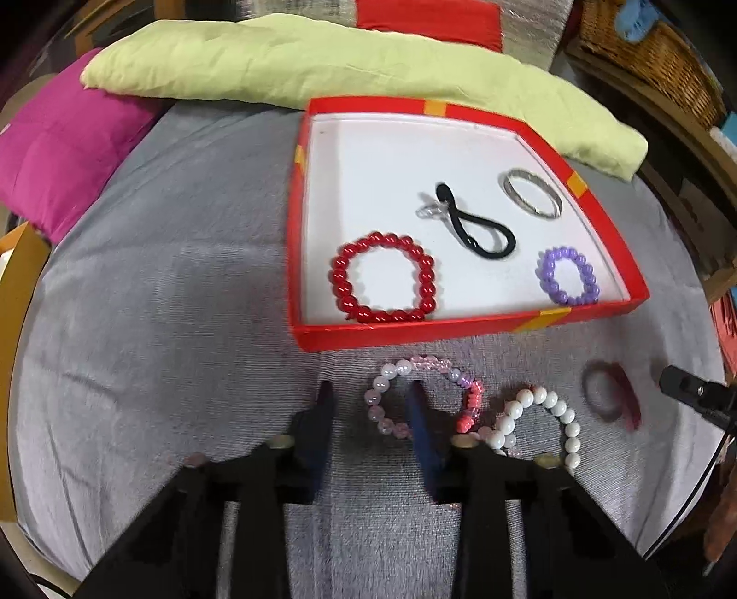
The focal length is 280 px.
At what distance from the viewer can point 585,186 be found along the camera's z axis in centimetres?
19.5

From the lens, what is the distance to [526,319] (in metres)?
0.133

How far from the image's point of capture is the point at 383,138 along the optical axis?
0.235m

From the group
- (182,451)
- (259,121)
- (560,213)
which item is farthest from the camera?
(259,121)

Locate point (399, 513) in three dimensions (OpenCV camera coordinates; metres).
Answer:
(0.015, 0.091, 0.107)

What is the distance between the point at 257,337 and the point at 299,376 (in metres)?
0.032

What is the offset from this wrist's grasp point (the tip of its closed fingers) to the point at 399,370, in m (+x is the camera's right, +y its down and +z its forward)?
(0.016, -0.008, 0.007)

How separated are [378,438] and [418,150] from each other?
0.238 meters

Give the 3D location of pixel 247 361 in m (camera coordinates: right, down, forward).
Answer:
(-0.063, 0.024, 0.137)

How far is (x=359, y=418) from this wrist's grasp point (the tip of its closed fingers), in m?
0.014

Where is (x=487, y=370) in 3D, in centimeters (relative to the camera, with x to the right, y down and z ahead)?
(6.5, 2.9, 14.1)

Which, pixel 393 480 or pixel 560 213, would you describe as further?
pixel 560 213

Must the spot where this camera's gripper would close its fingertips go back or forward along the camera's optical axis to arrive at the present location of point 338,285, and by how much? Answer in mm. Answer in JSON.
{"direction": "forward", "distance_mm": 22}

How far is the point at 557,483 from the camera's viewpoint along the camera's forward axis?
0.182ft

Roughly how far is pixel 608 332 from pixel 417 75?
32.3cm

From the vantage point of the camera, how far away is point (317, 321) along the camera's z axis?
0.146 metres

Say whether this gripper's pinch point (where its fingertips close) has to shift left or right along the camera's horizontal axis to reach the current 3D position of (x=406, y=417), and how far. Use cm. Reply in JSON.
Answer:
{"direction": "right", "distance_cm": 1.9}

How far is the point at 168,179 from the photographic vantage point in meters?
0.200

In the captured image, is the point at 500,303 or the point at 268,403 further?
the point at 500,303

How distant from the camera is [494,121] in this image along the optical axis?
0.260 metres

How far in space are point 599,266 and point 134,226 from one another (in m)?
0.406

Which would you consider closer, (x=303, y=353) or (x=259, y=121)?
(x=303, y=353)

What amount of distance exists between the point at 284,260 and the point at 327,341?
68 millimetres

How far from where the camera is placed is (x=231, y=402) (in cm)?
12.6

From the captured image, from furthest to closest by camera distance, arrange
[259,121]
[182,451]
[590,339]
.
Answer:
1. [259,121]
2. [590,339]
3. [182,451]

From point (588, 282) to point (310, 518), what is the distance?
23.7 centimetres

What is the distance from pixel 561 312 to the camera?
0.420ft
